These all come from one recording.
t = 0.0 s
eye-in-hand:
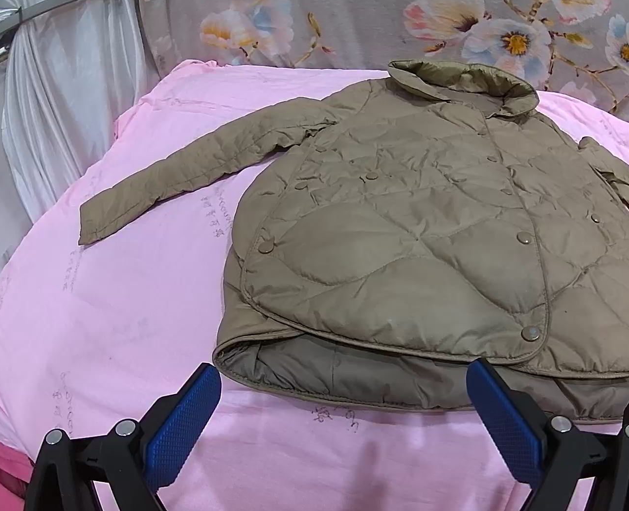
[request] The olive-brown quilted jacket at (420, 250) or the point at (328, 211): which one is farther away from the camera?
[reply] the point at (328, 211)
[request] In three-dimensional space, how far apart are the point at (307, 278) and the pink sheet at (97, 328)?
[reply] approximately 23.5 centimeters
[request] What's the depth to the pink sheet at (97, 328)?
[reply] approximately 24.7 centimeters
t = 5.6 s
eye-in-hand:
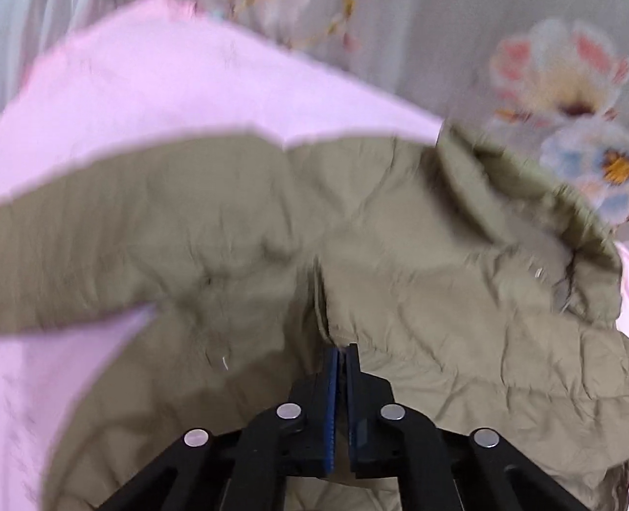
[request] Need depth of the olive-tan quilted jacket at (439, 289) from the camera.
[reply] approximately 20.0 centimeters
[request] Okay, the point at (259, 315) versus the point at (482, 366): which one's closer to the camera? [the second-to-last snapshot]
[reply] the point at (482, 366)
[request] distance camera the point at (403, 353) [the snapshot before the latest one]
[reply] approximately 16.3 centimeters
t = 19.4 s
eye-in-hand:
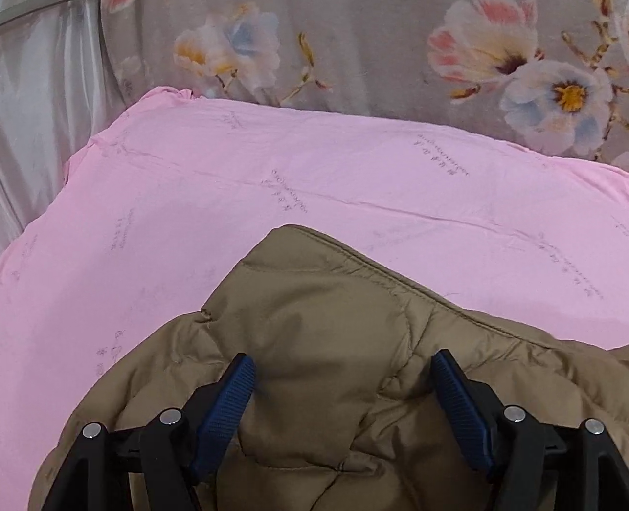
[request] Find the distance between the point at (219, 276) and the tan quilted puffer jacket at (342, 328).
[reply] approximately 18.0 centimeters
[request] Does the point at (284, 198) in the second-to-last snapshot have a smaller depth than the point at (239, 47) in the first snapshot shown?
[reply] yes
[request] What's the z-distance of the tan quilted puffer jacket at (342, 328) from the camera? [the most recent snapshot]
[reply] approximately 11.3 centimeters
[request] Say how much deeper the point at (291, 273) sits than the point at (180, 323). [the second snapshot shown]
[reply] approximately 3.0 centimeters
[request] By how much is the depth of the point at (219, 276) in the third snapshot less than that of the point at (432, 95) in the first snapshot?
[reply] 16.4 centimeters
